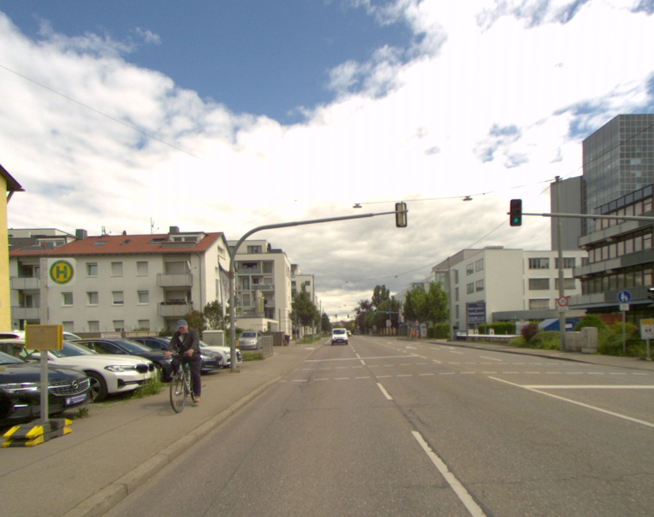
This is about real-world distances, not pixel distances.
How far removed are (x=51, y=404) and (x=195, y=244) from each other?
114ft

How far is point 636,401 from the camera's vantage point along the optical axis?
825 cm

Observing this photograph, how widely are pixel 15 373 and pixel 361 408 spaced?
6.57 meters

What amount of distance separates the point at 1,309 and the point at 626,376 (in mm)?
23499

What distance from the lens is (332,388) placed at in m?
11.5

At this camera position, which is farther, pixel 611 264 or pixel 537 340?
pixel 611 264

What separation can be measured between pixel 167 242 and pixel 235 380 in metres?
29.2

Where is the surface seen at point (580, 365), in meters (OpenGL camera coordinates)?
(11.63, -4.89, -17.69)

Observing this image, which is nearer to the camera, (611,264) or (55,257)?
(55,257)

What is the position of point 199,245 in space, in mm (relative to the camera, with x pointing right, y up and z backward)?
(-12150, 961, -39905)

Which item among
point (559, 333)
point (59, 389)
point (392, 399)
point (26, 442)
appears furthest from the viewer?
point (559, 333)

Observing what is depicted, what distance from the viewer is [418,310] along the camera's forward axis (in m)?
69.4

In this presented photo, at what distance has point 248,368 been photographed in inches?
692

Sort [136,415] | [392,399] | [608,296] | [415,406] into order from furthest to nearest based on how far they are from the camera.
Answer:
1. [608,296]
2. [392,399]
3. [415,406]
4. [136,415]

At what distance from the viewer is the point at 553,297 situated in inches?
2813

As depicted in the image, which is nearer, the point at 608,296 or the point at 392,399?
the point at 392,399

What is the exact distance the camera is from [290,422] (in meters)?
7.27

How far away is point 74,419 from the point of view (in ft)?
23.2

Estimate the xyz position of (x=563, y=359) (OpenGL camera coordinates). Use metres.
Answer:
(11.98, -5.11, -19.59)

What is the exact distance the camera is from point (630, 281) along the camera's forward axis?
44.1m

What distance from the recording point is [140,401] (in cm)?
867

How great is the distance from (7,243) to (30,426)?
14535 mm

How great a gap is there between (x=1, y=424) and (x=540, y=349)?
27990 millimetres
